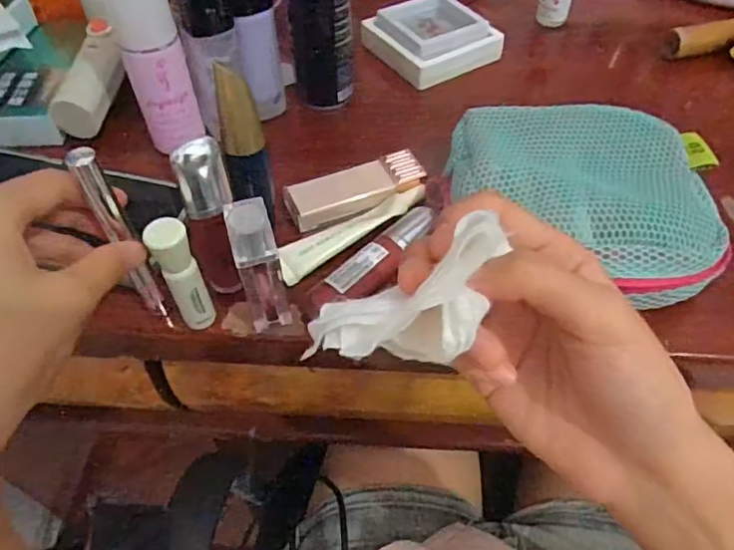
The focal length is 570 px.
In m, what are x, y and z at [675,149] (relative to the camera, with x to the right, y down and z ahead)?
(0.187, -0.076, 0.346)

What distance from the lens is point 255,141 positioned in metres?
0.297

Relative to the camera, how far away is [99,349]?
1.149ft

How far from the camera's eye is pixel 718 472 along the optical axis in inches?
8.05

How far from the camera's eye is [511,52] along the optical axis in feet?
1.920

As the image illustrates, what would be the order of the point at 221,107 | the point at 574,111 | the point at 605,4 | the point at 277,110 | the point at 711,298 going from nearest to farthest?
the point at 221,107
the point at 574,111
the point at 277,110
the point at 711,298
the point at 605,4

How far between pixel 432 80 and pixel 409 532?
1.187 feet

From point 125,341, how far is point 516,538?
33.3 cm

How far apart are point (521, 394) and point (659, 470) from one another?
2.10 inches

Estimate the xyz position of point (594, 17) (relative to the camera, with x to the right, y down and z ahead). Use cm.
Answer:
(24.1, -27.3, 60.4)

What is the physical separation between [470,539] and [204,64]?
385mm

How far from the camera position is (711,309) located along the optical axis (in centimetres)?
51.8

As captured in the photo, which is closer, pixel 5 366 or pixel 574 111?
pixel 5 366

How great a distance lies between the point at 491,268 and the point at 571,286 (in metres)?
0.027

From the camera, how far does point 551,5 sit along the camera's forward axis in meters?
0.507

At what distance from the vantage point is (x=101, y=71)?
41.2cm

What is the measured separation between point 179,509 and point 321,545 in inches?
4.68

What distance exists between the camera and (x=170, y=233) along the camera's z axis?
266mm

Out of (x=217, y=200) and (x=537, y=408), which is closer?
(x=537, y=408)

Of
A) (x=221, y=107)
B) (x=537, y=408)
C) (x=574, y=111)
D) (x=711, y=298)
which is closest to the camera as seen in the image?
(x=537, y=408)

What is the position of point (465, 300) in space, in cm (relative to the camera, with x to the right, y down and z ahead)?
(2.9, 0.7, 16.8)

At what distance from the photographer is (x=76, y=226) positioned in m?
0.270

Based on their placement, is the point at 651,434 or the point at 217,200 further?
the point at 217,200
